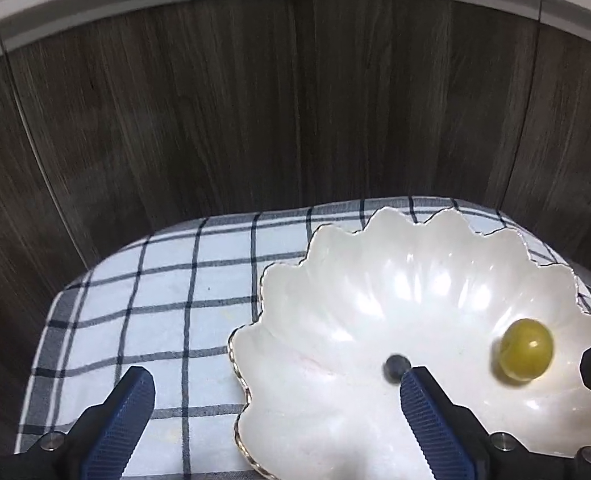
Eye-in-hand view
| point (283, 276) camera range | 9.9 in. |
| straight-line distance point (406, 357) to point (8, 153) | 16.8 in. |
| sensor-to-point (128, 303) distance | 12.0 in. |
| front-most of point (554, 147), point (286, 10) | Point (554, 147). |
